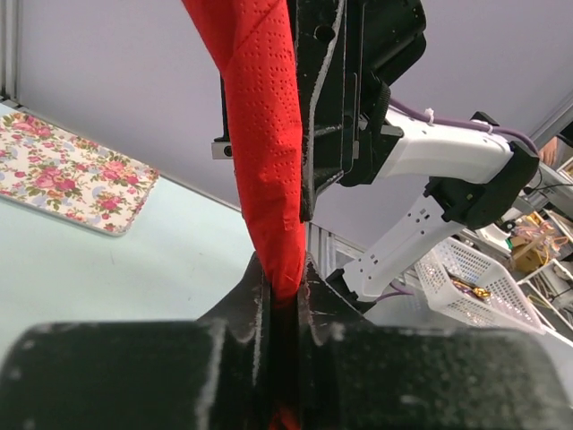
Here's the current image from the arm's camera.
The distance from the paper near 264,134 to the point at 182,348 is seven centimetres.
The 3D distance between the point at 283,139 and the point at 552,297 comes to four hundred forty-six centimetres.
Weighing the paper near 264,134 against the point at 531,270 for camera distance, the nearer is the paper near 264,134.
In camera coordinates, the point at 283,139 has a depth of nine centimetres.
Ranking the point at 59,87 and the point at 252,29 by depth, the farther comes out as the point at 59,87.
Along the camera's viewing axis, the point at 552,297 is three hundred fifty-four centimetres out.
